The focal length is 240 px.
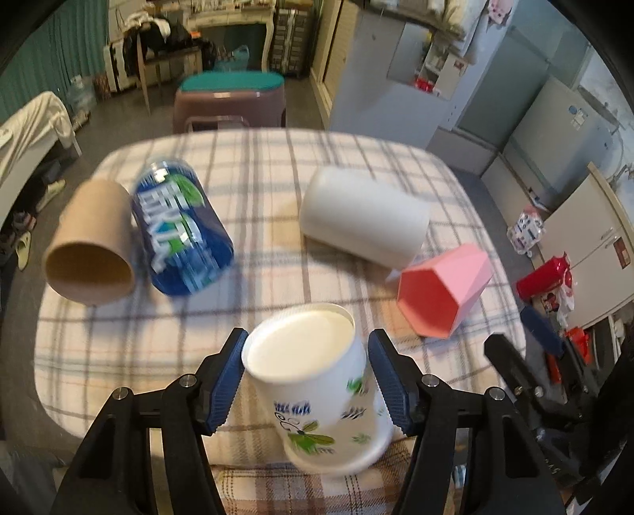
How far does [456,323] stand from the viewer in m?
0.17

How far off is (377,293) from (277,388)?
0.15 metres

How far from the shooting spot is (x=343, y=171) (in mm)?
190

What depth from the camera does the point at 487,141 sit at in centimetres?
111.7

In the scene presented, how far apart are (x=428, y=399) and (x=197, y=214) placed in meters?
0.17

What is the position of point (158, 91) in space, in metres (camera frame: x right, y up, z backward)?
(-1.300, 1.561, -1.384)

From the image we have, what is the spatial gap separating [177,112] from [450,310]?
2.501 feet

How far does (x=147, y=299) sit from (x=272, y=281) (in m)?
0.11

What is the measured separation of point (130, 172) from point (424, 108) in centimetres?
131.1

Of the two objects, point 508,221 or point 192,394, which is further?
point 508,221

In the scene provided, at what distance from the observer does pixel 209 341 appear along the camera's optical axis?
174mm

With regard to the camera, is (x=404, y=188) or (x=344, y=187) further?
(x=404, y=188)

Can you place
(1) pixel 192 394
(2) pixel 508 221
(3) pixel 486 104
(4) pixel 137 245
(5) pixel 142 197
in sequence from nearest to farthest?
(1) pixel 192 394 → (5) pixel 142 197 → (4) pixel 137 245 → (3) pixel 486 104 → (2) pixel 508 221

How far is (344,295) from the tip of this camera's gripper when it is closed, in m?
0.09

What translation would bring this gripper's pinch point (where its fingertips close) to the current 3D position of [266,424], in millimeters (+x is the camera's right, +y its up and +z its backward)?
(-30, -77, -20)

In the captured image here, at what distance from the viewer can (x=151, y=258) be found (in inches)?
5.43

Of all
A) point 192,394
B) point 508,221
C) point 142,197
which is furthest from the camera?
point 508,221

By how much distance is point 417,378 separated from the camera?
0.08 m

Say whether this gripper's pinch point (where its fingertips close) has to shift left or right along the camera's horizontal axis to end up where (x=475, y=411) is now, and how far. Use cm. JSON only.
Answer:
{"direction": "right", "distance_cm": 5.7}

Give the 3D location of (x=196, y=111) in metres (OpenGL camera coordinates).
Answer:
(-0.300, 0.429, -0.503)

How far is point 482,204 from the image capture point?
120.7cm

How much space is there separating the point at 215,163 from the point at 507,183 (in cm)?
172.3

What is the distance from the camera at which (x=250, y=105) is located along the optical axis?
1.695ft

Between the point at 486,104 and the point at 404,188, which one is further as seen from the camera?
the point at 486,104

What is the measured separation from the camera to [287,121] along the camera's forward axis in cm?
128.3

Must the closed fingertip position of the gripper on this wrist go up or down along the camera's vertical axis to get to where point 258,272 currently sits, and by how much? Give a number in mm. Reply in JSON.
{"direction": "up", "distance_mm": 33}

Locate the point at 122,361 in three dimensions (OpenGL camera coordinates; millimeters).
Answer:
(-154, -75, -149)
